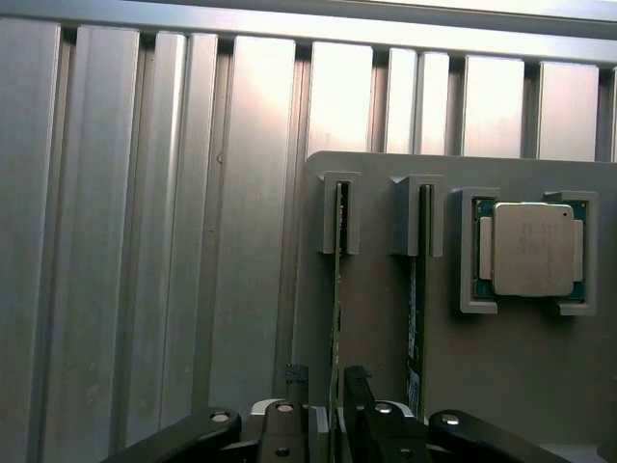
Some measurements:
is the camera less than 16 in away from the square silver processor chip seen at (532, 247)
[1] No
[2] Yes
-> 2
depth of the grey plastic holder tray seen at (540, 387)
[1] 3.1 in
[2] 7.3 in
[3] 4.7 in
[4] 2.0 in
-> 2
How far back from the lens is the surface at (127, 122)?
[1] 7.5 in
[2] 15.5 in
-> 1
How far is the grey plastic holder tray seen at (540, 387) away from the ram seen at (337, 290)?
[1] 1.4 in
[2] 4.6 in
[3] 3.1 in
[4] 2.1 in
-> 2
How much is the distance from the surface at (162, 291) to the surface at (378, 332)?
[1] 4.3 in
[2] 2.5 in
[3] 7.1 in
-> 1
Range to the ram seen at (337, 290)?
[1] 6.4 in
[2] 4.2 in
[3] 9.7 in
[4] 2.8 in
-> 1
